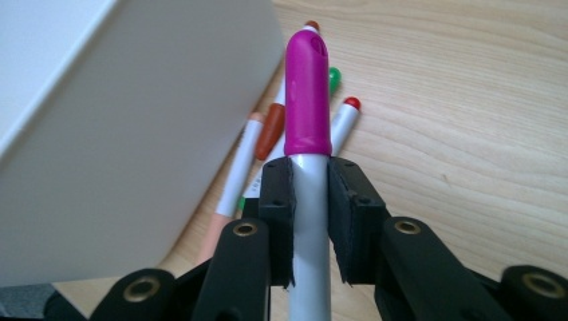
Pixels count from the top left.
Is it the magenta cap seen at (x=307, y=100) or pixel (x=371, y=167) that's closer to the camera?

That would be the magenta cap seen at (x=307, y=100).

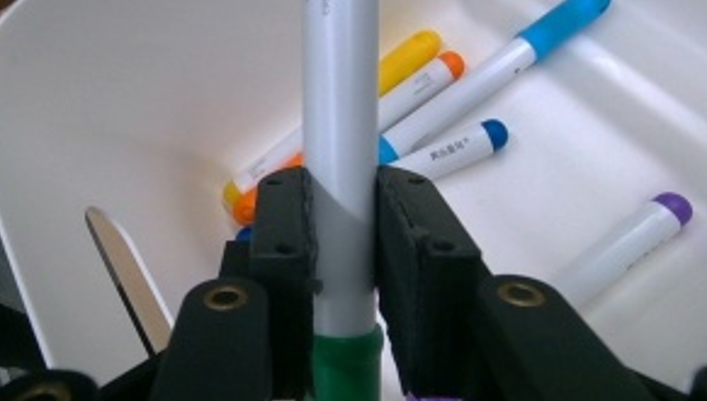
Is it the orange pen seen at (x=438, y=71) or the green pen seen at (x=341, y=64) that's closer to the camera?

That would be the green pen.

